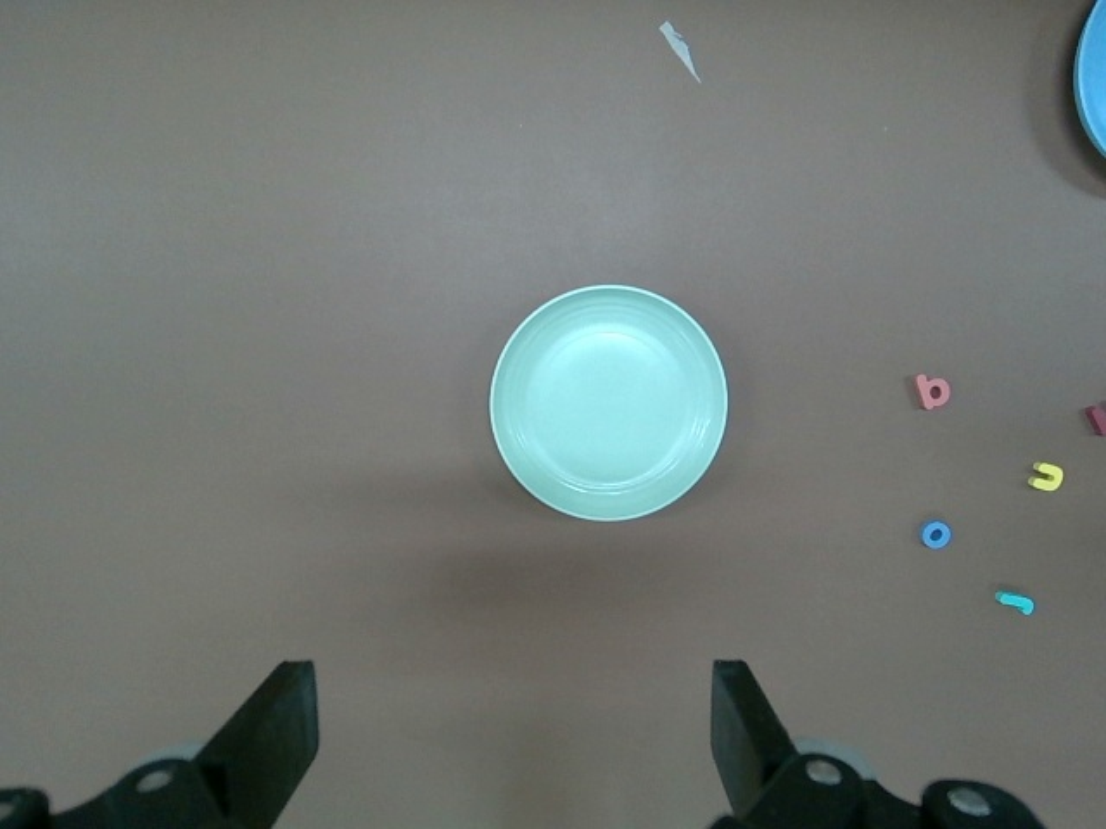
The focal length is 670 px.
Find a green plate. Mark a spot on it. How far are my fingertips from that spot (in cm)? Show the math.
Where the fingertips would meet: at (516, 675), depth ≈ 16.4 cm
Green plate: at (609, 401), depth ≈ 57.6 cm
Forward = object depth − fingertip depth = 57.6 − 16.4 = 41.2 cm
Right of the fingertips ≈ 5.4 cm
Down from the fingertips ≈ -8.0 cm
Distance = √(forward² + right² + down²) = √(41.2² + 5.4² + (-8.0)²) = 42.3 cm
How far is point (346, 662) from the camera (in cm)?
61.2
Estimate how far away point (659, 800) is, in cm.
63.5
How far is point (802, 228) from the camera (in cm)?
56.2
